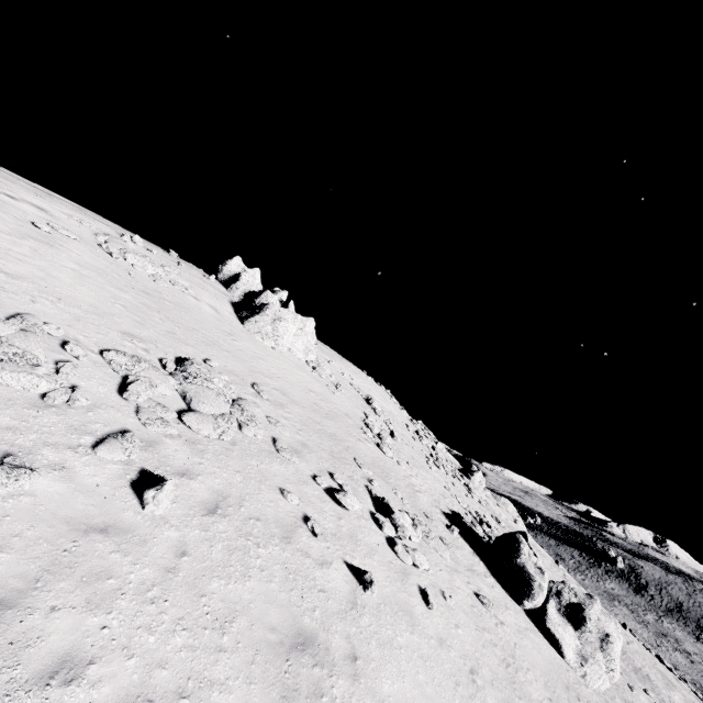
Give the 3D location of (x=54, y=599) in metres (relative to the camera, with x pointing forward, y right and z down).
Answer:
(4.88, -4.12, 3.44)

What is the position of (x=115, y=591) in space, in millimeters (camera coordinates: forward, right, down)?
(5441, -3647, 3715)

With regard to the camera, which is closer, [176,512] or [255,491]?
[176,512]

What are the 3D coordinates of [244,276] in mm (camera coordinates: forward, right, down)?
(27062, -8246, -5793)

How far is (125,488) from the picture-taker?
7098mm

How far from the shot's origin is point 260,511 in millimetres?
9164

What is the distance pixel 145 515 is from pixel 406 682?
6.70 metres

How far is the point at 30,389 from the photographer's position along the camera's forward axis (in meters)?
7.47

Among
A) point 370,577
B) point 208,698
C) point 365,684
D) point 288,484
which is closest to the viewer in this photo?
point 208,698

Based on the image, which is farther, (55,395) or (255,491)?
(255,491)

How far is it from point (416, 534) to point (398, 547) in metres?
2.33

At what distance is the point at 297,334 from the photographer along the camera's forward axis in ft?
85.4

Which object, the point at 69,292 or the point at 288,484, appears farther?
the point at 69,292

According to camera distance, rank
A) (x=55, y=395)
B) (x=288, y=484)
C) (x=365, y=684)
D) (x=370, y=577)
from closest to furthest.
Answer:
(x=365, y=684) → (x=55, y=395) → (x=370, y=577) → (x=288, y=484)

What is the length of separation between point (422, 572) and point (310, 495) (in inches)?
197

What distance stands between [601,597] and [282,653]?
10145 centimetres

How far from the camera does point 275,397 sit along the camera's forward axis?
16.2 m

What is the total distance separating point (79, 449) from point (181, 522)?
2.53 metres

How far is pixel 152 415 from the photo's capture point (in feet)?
30.2

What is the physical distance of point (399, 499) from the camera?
1673 cm

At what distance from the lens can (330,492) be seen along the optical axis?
1252 centimetres

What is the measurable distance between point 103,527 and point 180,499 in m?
1.72

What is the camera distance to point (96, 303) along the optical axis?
40.8 feet
